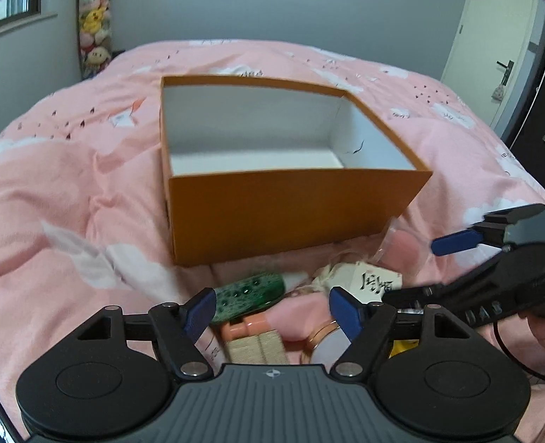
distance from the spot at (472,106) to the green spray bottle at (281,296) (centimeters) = no green spray bottle in view
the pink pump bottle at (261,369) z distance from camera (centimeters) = no pink pump bottle visible
